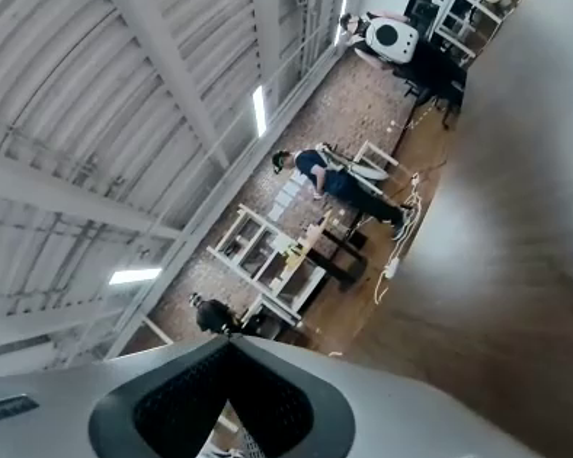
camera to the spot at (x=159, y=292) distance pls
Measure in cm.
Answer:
About 422.3 centimeters.
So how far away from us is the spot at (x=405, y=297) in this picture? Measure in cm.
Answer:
About 47.4 centimeters.
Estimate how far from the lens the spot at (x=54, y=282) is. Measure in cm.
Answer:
About 194.1 centimeters.
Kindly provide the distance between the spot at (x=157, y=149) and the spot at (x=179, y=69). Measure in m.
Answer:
About 1.208 meters.
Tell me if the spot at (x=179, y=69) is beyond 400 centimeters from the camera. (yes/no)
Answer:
No.
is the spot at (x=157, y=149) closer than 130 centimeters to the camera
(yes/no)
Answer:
No.
